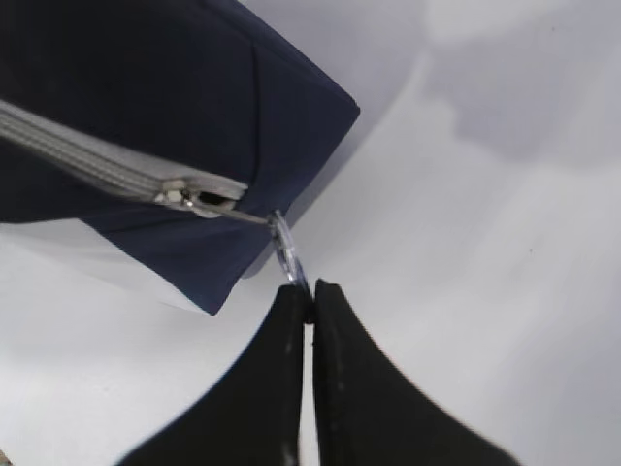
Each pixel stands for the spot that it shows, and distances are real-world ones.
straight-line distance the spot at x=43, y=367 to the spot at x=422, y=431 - 30 cm.
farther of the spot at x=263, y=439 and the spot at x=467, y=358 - The spot at x=467, y=358.
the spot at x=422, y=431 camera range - 6 cm.
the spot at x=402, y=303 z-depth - 25 cm.
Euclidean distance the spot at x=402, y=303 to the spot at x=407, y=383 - 17 cm.
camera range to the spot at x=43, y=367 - 30 cm.
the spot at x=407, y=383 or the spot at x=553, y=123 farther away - The spot at x=553, y=123.
